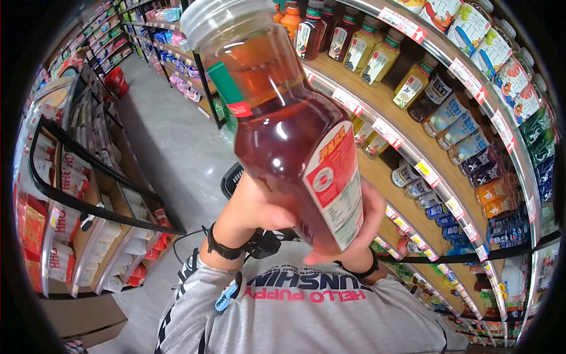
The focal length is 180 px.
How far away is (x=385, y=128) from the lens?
42.3 cm

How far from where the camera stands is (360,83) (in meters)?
0.45

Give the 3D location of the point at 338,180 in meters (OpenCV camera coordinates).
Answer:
(0.026, -0.003, 0.095)

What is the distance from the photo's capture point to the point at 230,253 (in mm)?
232

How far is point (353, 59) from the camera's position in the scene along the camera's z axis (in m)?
0.41

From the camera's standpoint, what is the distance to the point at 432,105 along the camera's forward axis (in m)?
0.35

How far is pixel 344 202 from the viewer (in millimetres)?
110

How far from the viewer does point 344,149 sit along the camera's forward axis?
8.9 cm

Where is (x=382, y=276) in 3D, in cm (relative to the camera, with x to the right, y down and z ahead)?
(18.5, 18.4, 29.9)

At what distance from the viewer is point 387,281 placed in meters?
0.28

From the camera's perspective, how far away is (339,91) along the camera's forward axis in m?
0.44
